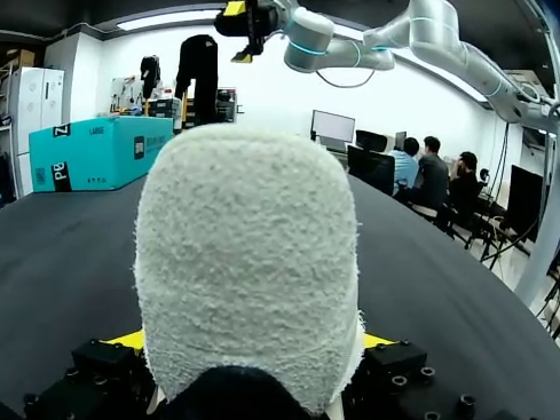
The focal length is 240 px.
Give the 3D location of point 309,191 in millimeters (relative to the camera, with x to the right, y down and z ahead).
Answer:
(6, -4, 49)

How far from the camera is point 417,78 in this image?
3078 mm

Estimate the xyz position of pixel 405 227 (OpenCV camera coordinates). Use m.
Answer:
(0.242, 0.026, 0.419)

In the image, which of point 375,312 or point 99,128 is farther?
point 99,128

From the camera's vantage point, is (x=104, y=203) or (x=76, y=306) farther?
(x=104, y=203)

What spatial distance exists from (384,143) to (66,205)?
2.02 metres

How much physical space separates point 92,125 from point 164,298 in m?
0.51

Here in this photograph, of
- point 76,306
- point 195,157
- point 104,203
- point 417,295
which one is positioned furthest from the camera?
point 104,203

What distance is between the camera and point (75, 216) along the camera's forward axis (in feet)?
0.90

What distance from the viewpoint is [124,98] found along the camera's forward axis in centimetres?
273.6

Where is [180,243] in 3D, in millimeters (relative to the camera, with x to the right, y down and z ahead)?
(-20, 7, 46)

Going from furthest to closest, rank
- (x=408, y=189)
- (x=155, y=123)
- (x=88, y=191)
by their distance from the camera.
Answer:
1. (x=408, y=189)
2. (x=155, y=123)
3. (x=88, y=191)

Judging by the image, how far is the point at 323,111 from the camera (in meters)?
3.12

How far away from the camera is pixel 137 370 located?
56mm

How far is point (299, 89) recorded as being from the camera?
301.2 cm

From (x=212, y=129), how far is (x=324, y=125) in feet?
10.83

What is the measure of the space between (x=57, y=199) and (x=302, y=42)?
0.66 m

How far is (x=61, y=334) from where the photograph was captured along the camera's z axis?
97 millimetres

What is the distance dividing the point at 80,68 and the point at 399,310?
4.05m

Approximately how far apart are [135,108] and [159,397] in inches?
145.23

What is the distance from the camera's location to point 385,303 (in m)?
0.20

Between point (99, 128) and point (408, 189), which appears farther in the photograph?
point (408, 189)

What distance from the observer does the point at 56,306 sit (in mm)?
118
